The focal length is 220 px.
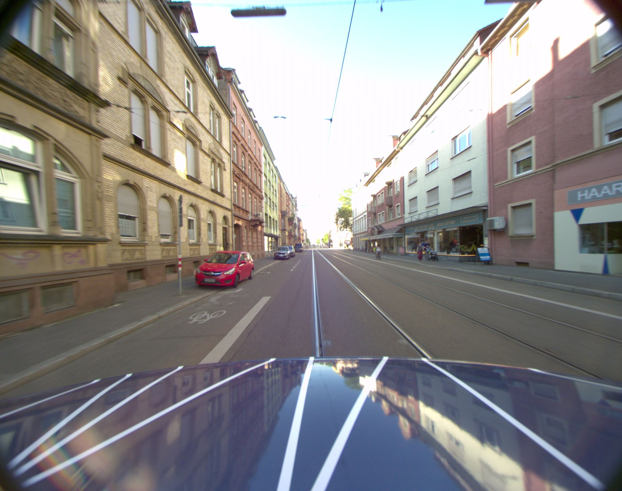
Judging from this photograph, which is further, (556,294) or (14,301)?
(556,294)

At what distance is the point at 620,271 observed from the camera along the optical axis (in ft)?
27.4

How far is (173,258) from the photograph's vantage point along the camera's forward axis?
34.7 feet

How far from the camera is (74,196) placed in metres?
5.38

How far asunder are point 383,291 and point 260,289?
15.7 ft

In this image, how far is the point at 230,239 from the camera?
1781 centimetres

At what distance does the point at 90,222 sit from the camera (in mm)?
5555

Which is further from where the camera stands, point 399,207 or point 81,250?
point 399,207

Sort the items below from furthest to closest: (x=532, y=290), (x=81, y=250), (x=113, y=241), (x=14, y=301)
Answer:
(x=532, y=290)
(x=113, y=241)
(x=81, y=250)
(x=14, y=301)

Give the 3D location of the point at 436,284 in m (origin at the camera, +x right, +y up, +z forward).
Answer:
(5.09, -1.49, 8.92)

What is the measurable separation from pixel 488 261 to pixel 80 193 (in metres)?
18.7

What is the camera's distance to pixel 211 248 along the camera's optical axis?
14442 mm

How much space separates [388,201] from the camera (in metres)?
31.5

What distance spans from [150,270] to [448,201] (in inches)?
809

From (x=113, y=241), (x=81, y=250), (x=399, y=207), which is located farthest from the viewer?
(x=399, y=207)

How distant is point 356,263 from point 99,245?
16635 mm

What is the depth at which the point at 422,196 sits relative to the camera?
872 inches

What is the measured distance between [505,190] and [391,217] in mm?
19565

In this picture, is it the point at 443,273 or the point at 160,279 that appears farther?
the point at 443,273

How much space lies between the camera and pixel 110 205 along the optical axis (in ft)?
24.0

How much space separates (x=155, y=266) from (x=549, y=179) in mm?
18364

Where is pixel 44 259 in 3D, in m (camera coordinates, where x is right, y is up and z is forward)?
(-5.69, -0.25, 4.63)

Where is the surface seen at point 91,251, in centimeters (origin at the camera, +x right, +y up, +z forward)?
(-561, -8, 556)
